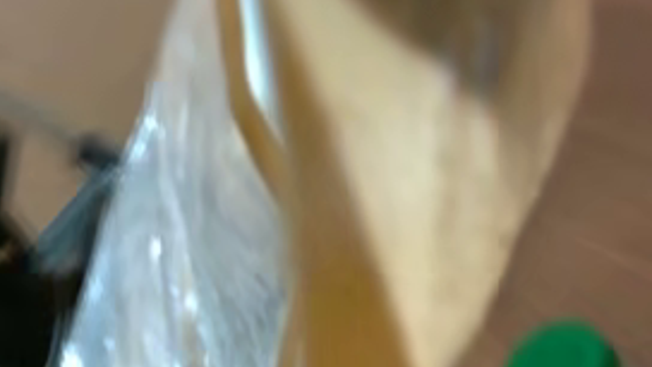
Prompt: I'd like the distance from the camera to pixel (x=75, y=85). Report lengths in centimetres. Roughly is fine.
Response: 92

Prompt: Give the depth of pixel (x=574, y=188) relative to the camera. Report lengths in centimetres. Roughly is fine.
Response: 75

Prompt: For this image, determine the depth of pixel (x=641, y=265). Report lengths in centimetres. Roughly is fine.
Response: 63

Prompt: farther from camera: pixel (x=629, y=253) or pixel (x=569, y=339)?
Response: pixel (x=629, y=253)

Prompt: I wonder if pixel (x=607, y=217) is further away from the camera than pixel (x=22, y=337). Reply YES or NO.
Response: YES

